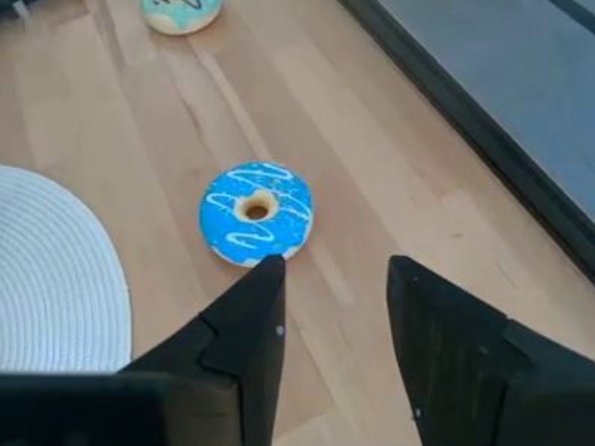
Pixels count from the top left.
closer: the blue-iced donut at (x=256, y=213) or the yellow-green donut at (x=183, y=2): blue-iced donut
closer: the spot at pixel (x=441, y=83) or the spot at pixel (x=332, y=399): spot at pixel (x=332, y=399)
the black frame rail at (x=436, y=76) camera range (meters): 0.424
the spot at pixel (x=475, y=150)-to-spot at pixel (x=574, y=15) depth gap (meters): 1.280
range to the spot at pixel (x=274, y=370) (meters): 0.097
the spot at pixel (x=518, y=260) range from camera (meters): 0.348
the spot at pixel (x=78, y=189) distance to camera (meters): 0.399
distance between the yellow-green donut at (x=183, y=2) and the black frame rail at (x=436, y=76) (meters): 0.258
